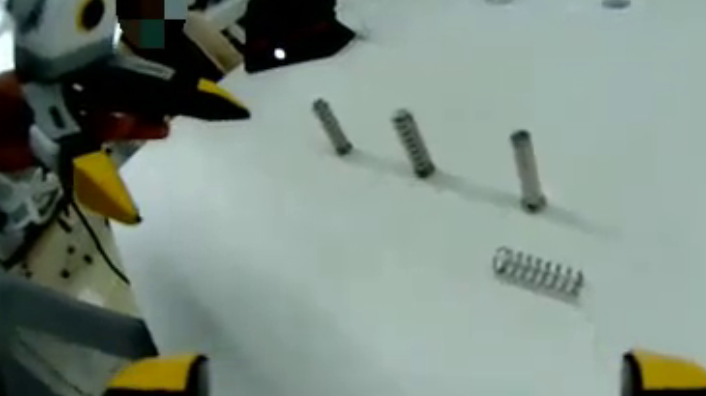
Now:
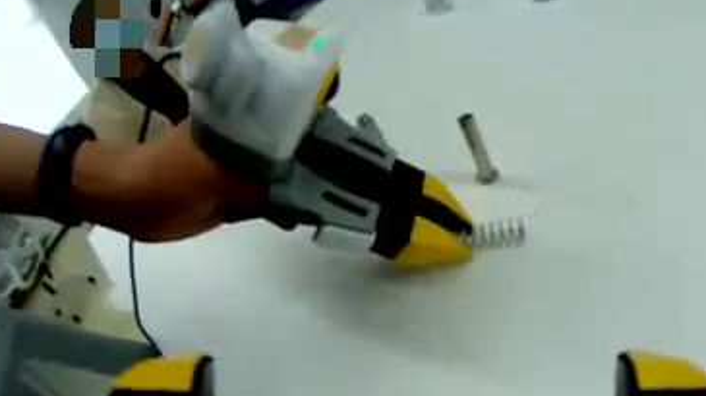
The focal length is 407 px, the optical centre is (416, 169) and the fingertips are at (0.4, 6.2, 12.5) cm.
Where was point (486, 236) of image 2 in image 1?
[523, 272]
